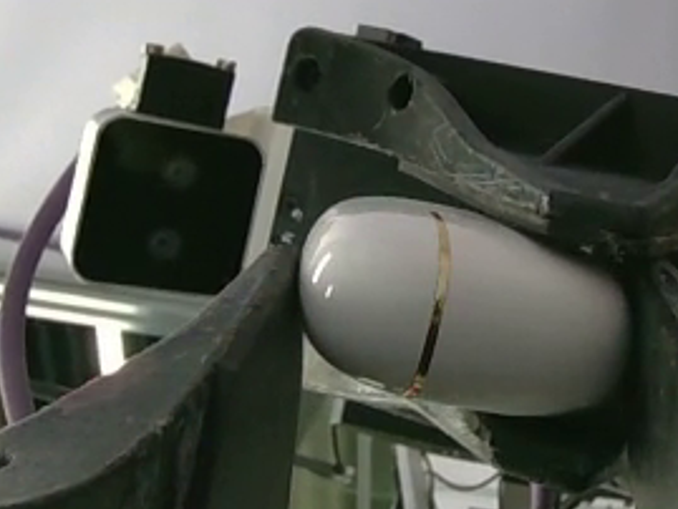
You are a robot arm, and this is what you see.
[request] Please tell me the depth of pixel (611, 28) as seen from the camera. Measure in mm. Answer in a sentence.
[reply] From where the picture was taken, pixel (611, 28) is about 667 millimeters away.
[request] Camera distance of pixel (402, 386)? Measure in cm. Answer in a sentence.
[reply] Seen from the camera, pixel (402, 386) lies at a depth of 12.5 centimeters.
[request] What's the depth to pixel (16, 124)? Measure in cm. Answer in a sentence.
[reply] Pixel (16, 124) appears at a camera distance of 85.7 centimeters.
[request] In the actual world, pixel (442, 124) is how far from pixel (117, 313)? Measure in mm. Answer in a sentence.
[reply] Measured point to point, pixel (442, 124) and pixel (117, 313) are 727 millimeters apart.
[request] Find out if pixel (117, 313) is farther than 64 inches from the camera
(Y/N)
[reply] N
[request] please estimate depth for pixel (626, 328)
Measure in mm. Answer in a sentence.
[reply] The distance from the camera to pixel (626, 328) is 125 millimeters.
